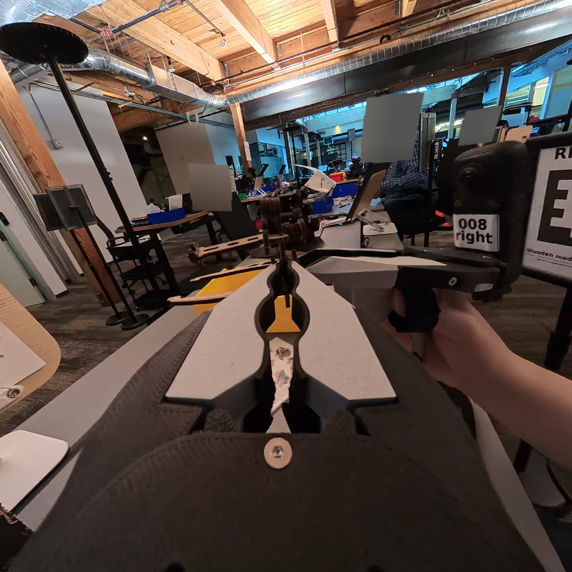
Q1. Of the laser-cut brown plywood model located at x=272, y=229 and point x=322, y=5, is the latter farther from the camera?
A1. yes

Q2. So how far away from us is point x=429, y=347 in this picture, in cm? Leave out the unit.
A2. 21.1

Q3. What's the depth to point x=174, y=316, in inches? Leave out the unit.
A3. 28.9

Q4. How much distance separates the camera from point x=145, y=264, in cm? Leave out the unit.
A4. 191.0

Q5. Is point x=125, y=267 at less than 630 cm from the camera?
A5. yes

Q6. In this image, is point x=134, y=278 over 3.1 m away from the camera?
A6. no

